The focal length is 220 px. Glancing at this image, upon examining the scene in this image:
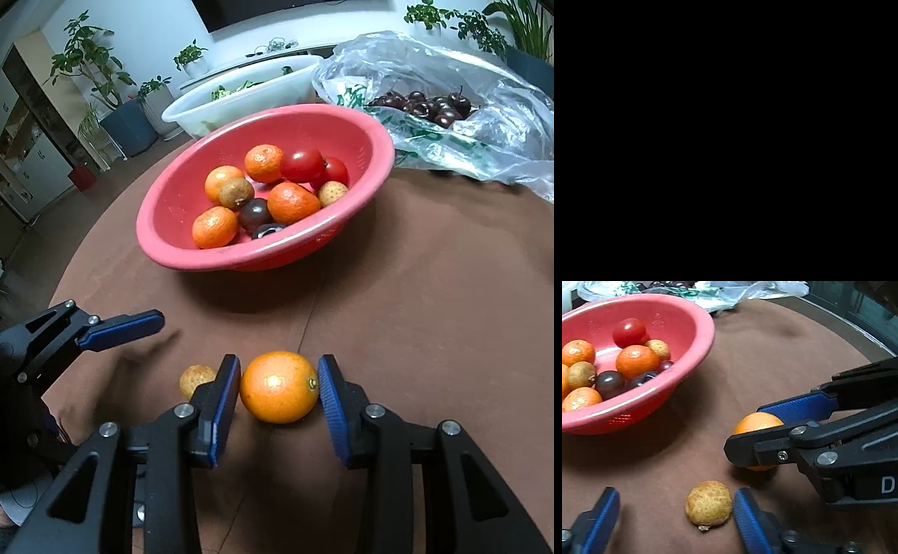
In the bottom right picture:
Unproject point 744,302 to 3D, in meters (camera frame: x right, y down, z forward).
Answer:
(0.036, -0.205, 0.359)

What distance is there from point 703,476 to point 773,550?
8.2 cm

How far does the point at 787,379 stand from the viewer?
0.222 m

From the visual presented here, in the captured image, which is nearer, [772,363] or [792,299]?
[772,363]

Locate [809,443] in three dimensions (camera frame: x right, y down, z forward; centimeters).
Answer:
(3.1, 0.9, 8.0)

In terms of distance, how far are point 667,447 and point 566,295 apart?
0.243 metres

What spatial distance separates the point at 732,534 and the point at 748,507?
35 mm

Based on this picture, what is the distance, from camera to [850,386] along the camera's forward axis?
0.127 m

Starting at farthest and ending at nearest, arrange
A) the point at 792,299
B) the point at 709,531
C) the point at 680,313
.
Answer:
the point at 792,299 → the point at 680,313 → the point at 709,531

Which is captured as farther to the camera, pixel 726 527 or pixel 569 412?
pixel 726 527

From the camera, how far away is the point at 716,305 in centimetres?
24.5

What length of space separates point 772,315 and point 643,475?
31.6cm

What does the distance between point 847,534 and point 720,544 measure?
0.305ft

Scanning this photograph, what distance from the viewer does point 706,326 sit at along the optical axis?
0.521 feet

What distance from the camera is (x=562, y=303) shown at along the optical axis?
192 millimetres

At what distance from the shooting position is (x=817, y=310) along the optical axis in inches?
68.31

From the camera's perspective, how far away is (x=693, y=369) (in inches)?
4.96

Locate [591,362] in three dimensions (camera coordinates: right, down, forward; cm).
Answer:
(-13.6, -6.0, 18.8)

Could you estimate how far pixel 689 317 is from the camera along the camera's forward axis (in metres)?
0.180

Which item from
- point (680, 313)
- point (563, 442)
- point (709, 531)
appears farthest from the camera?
point (680, 313)

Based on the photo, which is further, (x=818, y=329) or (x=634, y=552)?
(x=818, y=329)

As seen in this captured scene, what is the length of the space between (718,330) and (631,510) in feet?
0.778

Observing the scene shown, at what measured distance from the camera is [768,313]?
33.6 centimetres
